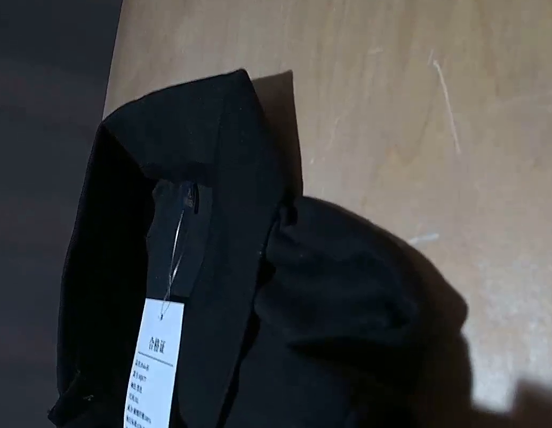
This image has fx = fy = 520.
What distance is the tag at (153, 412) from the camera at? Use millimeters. 234 mm
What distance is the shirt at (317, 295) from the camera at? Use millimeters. 143 mm
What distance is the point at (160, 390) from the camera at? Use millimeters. 231 mm
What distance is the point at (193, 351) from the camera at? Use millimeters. 211 mm
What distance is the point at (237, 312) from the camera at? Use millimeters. 180 mm
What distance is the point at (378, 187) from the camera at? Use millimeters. 134 mm
